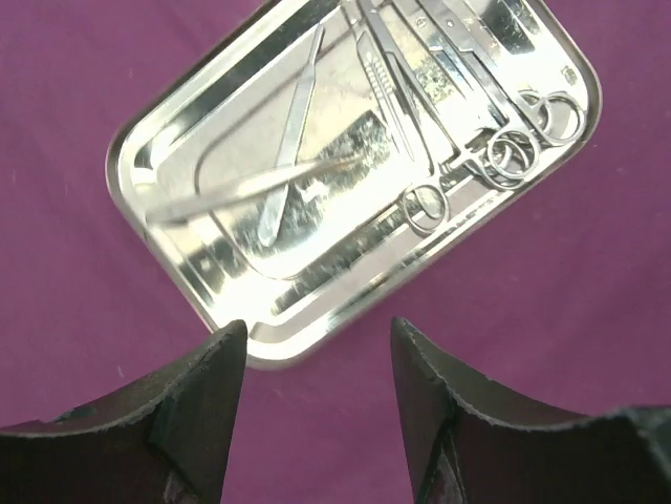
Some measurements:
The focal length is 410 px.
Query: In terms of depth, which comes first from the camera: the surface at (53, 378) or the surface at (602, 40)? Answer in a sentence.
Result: That's the surface at (602, 40).
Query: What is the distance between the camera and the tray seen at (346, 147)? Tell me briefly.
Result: About 22.9 centimetres from the camera.
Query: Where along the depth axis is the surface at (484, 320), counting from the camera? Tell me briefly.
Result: Depth: 22.7 centimetres.
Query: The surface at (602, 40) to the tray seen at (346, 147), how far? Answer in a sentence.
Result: They're about 14.7 centimetres apart.
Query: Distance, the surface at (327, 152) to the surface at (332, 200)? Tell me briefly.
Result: 2.7 centimetres or so.
